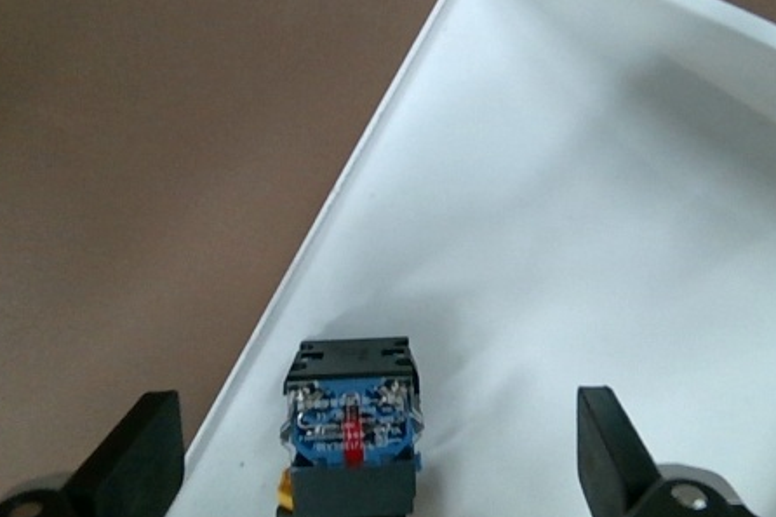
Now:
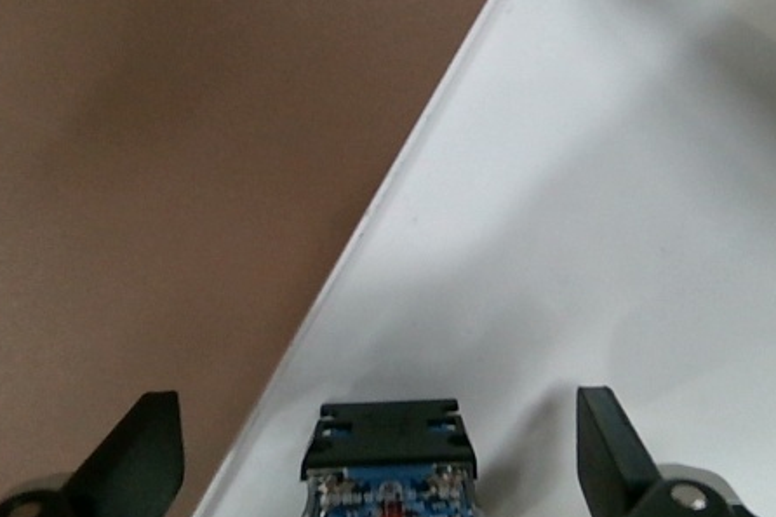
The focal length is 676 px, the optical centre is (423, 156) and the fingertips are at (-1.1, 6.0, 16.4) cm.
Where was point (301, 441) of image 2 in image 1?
[285, 369]
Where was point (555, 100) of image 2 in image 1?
[487, 103]
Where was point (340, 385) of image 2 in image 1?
[314, 324]
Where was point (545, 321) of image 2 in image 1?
[481, 277]
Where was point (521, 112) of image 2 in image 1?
[459, 112]
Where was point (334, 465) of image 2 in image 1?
[308, 378]
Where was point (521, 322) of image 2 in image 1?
[462, 277]
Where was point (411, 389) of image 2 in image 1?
[372, 328]
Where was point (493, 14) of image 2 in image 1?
[434, 34]
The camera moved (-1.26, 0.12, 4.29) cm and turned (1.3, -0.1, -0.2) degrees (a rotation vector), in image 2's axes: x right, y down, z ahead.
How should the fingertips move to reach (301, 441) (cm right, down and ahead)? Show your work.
Match in image 1: (285, 369)
Lens distortion: small
Corrected for the turn = (285, 369) rotated by (-1.3, 0.1, 0.2) degrees = (284, 385)
Disparity in y = 385 - 441 = -56 px
Pixels from centre = 385 - 156 = 229 px
Depth = (focal length × move down - pixels from centre × move ahead) / disparity = (676 × 0.12 - 229 × 4.29) / (-56) = (81.12 - 982.41) / (-56) = -901.29 / (-56) = 16.1 cm
Right of the camera = (x - centre x) × depth / focal length = (301 - 423) × 16.1 / 676 = -2.9 cm
Down from the camera = (y - centre y) × depth / focal length = (441 - 156) × 16.1 / 676 = 6.8 cm
Offset = (right, down, depth) - fingertips = (-2.9, 6.8, 16.1) - (-1.1, 6.0, 16.4) = (-1.8, 0.8, -0.3) cm
Is that point where the fingertips would close? yes
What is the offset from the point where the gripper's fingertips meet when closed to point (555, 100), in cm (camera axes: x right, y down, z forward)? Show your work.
Match in image 1: (487, 103)
Lens distortion: small
Corrected for the turn = (487, 103) rotated by (-1.3, 0.1, 0.2) degrees = (488, 119)
Disparity in x = 488 - 555 = -67 px
Pixels from centre = 488 - 423 = 65 px
Depth = (focal length × move right - pixels from centre × move ahead) / disparity = (676 × (-1.26) - 65 × 4.29) / (-67) = (-851.76 - 278.85) / (-67) = -1130.61 / (-67) = 16.9 cm
Right of the camera = (x - centre x) × depth / focal length = (555 - 423) × 16.9 / 676 = 3.3 cm
Down from the camera = (y - centre y) × depth / focal length = (100 - 156) × 16.9 / 676 = -1.4 cm
Offset = (right, down, depth) - fingertips = (3.3, -1.4, 16.9) - (-1.1, 6.0, 16.4) = (4.4, -7.4, 0.5) cm
Is that point where the fingertips would close? no
